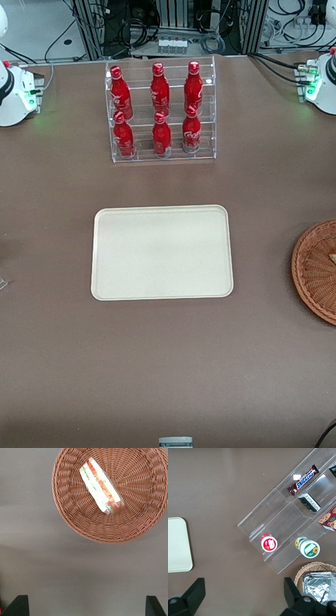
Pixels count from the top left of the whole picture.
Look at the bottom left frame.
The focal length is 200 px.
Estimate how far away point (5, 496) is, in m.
0.550
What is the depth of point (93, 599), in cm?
64.7
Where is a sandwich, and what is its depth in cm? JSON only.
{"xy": [102, 486], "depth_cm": 44.6}
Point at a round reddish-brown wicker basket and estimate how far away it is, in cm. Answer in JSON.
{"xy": [66, 506], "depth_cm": 51.7}
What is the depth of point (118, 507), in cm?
43.5
